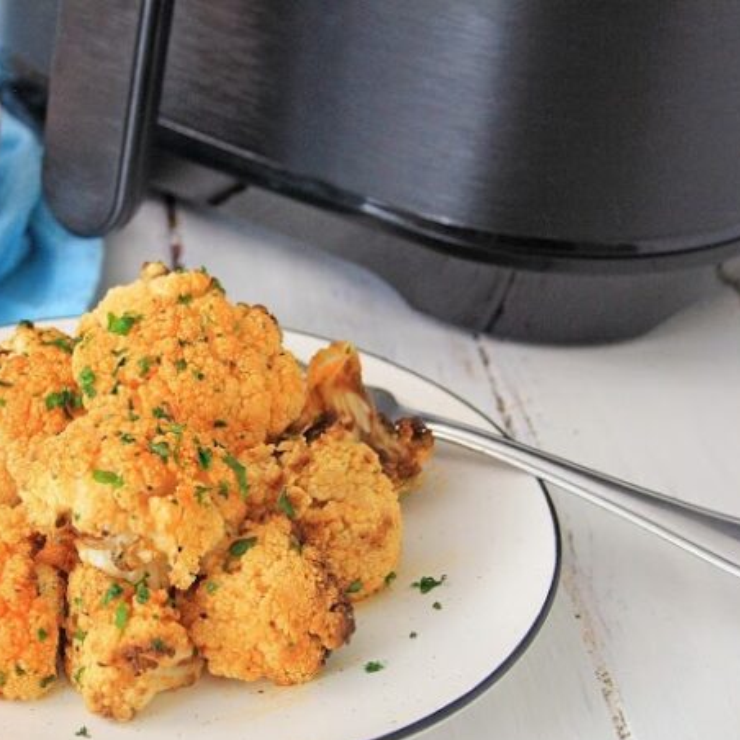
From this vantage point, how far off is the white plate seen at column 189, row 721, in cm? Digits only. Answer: 49.2
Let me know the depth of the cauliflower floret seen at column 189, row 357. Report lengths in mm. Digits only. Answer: 530
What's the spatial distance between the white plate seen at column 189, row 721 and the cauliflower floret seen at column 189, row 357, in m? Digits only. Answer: 0.090
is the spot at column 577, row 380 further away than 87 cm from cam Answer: Nope
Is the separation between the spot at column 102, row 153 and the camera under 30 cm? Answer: Nope
